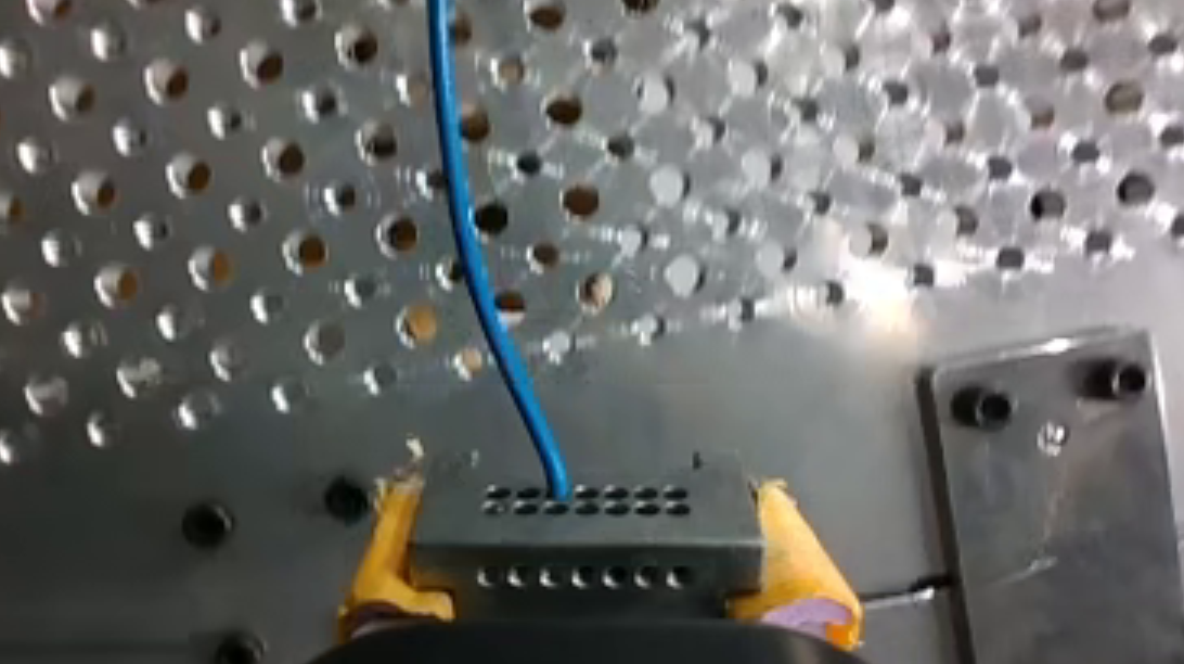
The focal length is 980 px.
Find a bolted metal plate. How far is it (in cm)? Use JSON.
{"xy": [1062, 519], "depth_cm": 21.9}
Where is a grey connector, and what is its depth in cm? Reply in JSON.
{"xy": [583, 532], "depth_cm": 11.3}
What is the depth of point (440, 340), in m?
0.213
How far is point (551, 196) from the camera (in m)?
0.211
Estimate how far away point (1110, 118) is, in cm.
21.4
